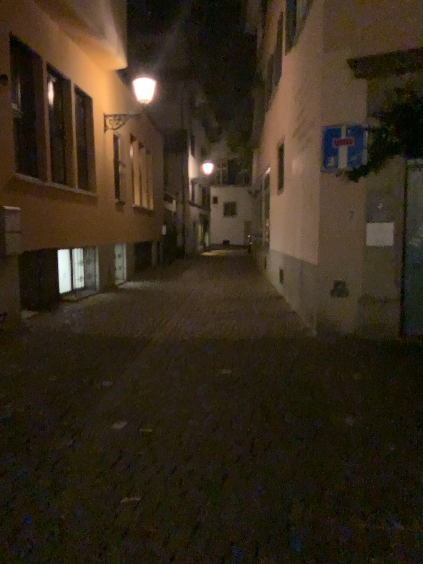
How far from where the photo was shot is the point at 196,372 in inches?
178

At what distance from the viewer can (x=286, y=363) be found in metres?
4.71

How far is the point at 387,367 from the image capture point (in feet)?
14.5

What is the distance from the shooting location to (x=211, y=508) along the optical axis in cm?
240

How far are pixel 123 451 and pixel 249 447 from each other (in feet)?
2.68

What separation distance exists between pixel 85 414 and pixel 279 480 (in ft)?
5.39

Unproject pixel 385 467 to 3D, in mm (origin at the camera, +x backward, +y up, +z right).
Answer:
(-2740, -1133, 1036)

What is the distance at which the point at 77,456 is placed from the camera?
2945 mm

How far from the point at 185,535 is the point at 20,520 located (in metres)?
0.84

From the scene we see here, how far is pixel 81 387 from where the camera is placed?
13.5 ft

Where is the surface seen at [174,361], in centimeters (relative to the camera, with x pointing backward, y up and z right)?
(-490, -91, -39)

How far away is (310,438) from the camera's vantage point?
312cm

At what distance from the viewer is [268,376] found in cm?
434

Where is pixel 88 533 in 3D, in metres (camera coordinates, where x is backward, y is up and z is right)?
(-2.22, -1.24, -0.59)

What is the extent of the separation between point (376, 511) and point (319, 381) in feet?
6.01

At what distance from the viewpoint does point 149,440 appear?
3.14 meters
